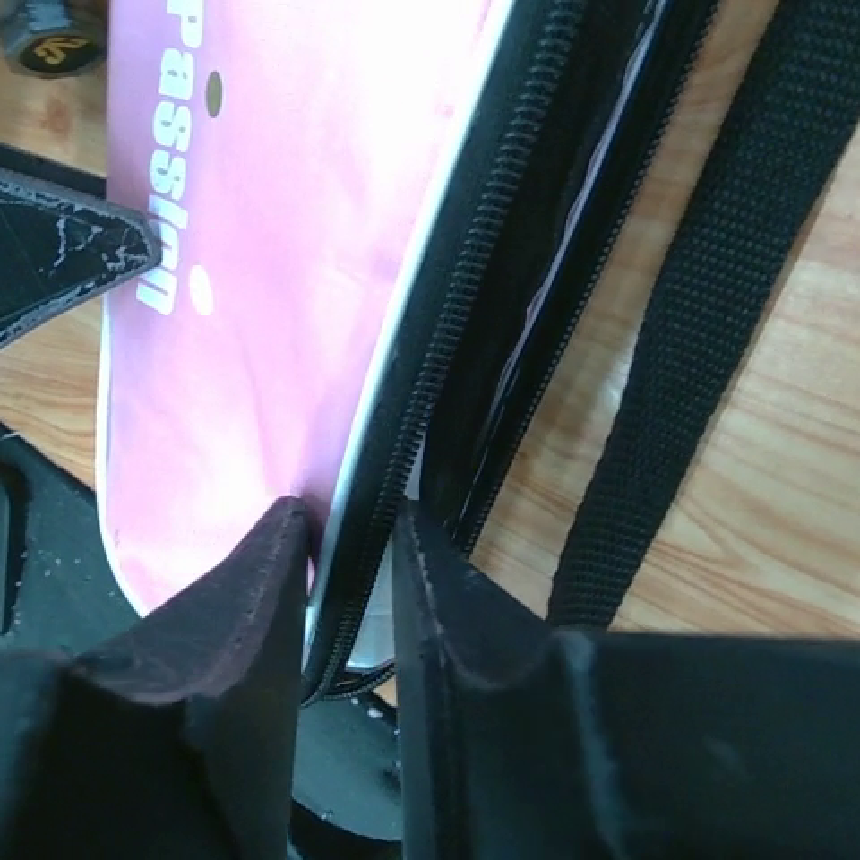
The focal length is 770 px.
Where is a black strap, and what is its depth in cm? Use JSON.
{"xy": [830, 43], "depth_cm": 11.3}
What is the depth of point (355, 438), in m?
0.13
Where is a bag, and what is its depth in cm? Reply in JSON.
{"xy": [387, 197], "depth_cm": 12.2}
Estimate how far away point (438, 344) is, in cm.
12.1
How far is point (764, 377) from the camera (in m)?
0.13
